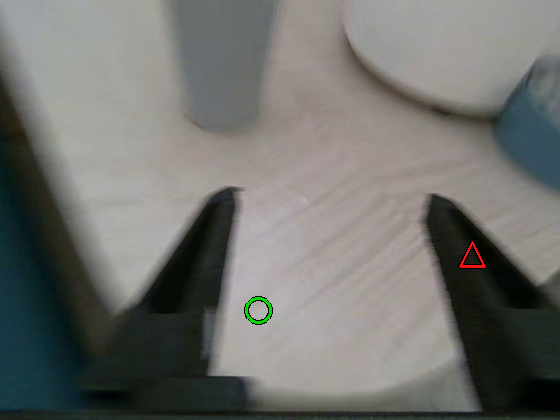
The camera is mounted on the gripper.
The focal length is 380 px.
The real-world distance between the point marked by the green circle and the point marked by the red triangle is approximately 6in.
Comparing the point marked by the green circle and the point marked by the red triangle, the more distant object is the point marked by the green circle.
